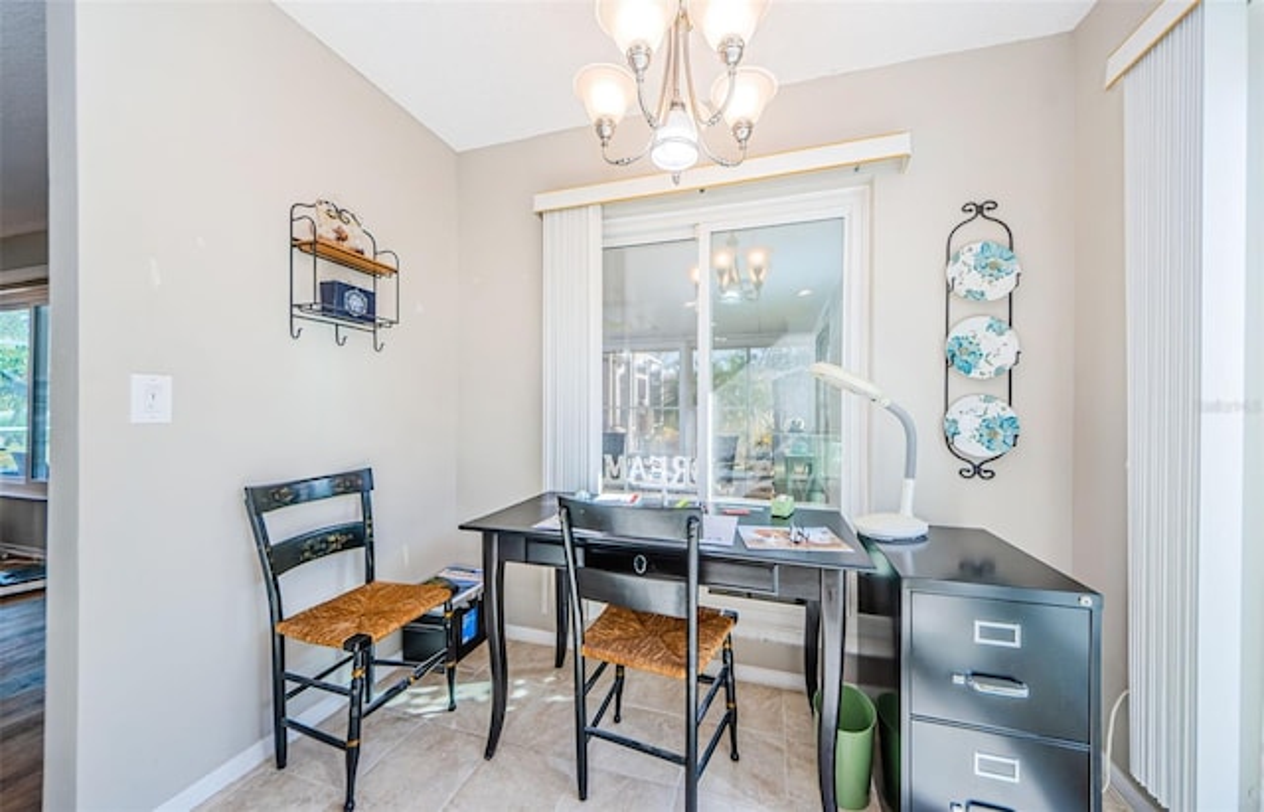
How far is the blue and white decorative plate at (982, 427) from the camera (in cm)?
185.0
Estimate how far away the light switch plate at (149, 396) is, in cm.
137.6
